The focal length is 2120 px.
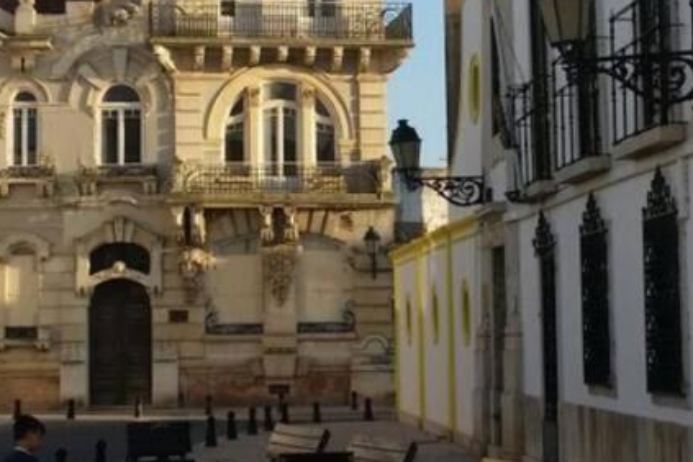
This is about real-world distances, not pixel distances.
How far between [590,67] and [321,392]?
30.6 meters

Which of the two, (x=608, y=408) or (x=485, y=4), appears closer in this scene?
(x=608, y=408)

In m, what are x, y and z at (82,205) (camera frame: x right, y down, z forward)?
(-5.62, -0.55, 45.36)

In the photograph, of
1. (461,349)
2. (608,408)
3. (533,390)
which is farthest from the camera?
(461,349)

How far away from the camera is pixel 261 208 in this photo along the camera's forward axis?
4514 cm

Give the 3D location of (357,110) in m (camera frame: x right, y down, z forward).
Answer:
(0.25, -2.61, 45.87)

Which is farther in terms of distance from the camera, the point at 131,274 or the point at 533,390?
the point at 131,274

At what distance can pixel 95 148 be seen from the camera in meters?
45.6

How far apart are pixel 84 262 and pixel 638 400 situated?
96.4 feet

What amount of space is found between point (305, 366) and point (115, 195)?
17.9ft

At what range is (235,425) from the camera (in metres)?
35.2

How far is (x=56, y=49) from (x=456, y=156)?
1799 centimetres

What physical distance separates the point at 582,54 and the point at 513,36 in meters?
6.00

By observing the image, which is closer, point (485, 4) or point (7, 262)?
point (485, 4)

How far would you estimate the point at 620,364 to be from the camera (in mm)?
17711

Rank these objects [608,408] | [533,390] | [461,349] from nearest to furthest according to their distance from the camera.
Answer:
[608,408]
[533,390]
[461,349]

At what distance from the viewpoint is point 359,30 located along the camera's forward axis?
4581cm

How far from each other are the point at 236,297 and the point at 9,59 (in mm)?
7057

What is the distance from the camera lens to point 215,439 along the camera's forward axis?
105 ft

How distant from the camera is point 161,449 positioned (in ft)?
67.1

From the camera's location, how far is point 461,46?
29.6m

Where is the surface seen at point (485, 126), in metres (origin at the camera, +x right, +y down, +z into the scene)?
(1.72, -1.29, 26.17)

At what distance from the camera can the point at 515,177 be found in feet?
75.9
